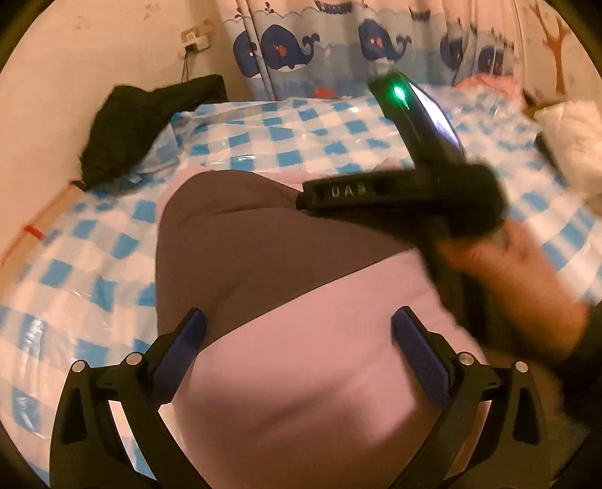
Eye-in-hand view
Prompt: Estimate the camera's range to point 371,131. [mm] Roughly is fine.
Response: approximately 556 millimeters

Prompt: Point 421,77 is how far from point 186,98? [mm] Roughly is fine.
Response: approximately 1017 millimeters

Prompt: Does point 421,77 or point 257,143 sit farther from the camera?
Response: point 421,77

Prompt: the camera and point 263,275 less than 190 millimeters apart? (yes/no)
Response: yes

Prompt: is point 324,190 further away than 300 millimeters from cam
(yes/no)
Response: no

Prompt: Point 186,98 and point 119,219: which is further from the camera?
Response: point 186,98

